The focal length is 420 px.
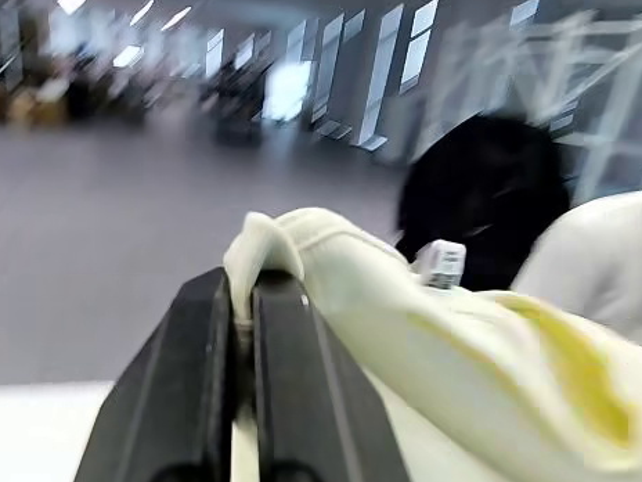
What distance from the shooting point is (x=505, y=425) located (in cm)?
10.2

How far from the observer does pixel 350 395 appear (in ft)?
0.197

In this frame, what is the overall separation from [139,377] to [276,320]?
0.076 feet

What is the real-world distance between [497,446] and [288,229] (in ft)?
0.235

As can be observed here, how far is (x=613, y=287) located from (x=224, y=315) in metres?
1.049

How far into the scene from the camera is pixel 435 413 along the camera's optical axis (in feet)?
0.329

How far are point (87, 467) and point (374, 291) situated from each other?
0.066 m

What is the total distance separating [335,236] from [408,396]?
0.138 ft

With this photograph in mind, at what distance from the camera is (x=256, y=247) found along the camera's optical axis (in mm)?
83

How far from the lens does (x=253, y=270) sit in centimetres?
8.2

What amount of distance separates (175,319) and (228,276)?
1.8cm

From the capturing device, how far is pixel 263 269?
83 mm

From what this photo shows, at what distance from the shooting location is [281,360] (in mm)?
62

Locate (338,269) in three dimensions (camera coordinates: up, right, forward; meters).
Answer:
(-0.007, 0.004, 0.097)

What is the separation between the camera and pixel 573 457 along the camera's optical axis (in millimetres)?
107

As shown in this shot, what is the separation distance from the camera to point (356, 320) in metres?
0.098

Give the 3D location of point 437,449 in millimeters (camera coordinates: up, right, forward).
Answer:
(-49, 27, 98)

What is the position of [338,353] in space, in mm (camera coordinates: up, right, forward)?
(-18, 3, 65)
